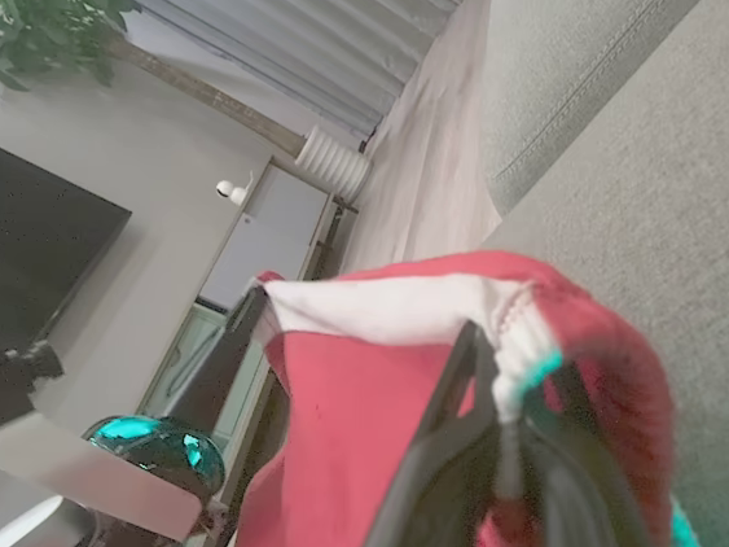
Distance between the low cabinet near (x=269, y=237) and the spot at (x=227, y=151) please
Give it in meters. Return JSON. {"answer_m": 0.93}
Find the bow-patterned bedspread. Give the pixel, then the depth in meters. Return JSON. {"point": null, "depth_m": null}
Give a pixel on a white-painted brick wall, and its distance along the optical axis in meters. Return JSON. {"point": null, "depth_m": null}
